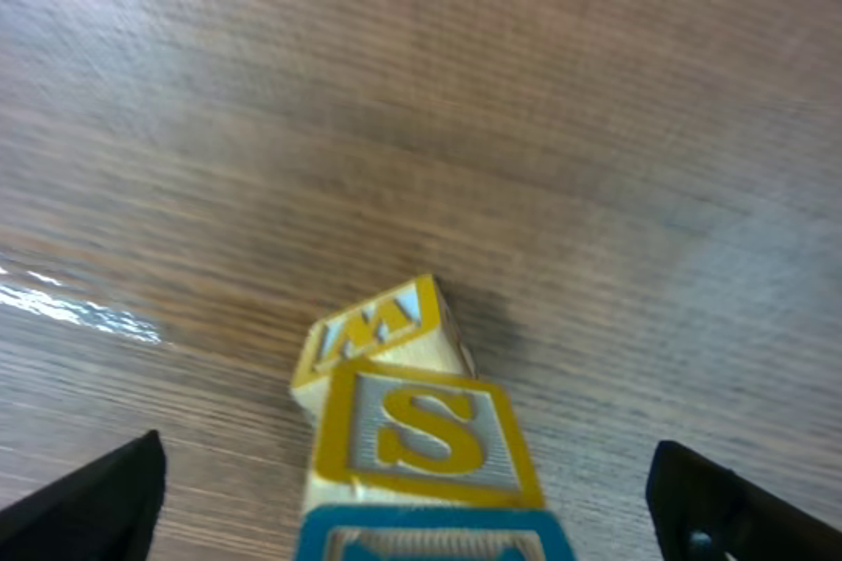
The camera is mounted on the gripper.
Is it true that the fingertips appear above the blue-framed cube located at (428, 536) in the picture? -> yes
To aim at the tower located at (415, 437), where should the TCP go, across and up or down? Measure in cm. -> right: 0.2 / up: 2.2
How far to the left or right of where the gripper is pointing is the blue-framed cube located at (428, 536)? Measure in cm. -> right: 0.3
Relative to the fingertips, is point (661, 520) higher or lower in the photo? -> lower
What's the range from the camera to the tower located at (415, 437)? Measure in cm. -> 7.0
